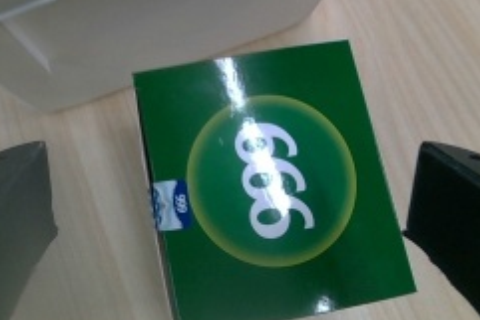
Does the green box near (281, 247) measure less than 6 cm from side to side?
Nope.
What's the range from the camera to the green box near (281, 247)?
13.3 cm.
